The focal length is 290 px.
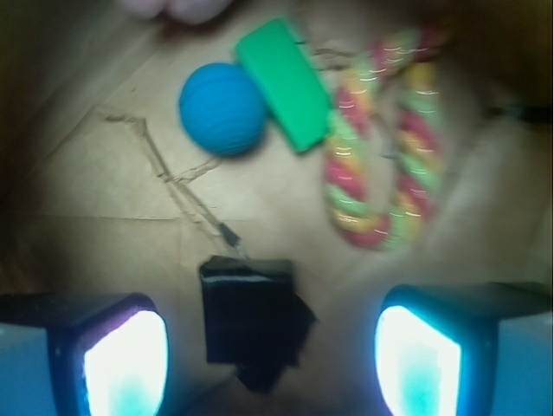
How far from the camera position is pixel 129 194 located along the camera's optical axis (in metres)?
0.158

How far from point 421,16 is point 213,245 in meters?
0.166

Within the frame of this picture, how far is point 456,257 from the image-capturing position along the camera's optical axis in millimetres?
137

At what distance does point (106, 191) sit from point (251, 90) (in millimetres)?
98

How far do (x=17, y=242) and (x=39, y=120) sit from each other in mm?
71

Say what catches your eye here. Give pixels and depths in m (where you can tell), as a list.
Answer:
- blue ball (222, 109): 0.126 m
- black box (248, 316): 0.137 m
- green block (283, 82): 0.140 m
- coloured rope toy (380, 146)

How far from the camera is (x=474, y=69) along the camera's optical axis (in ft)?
0.462

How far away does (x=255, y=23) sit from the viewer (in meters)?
0.150

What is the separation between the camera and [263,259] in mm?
161

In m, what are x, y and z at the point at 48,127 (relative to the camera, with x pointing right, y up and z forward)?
(-0.119, 0.046, 0.149)

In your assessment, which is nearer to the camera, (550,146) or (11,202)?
(550,146)

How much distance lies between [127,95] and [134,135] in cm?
2.2

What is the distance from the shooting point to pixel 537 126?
0.122m

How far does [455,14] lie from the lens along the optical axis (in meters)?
0.133

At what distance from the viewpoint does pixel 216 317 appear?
0.137 metres

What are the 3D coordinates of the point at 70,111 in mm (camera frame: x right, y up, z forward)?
(-106, 55, 150)
